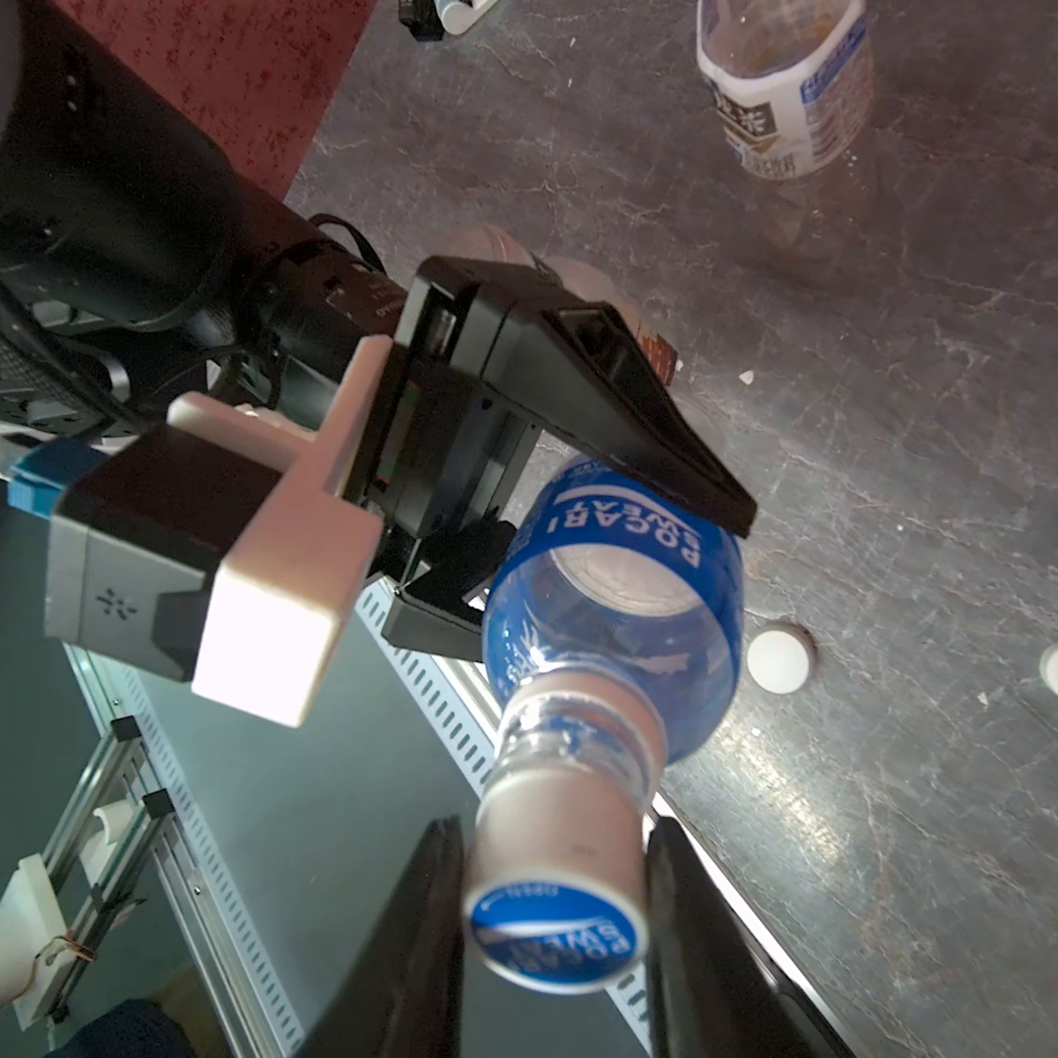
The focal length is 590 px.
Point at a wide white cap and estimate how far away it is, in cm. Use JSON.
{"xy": [552, 894], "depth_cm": 7.8}
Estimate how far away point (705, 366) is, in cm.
40.6
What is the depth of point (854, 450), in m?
0.36
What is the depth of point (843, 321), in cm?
36.4
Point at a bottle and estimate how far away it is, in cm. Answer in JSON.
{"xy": [616, 592], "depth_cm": 13.5}
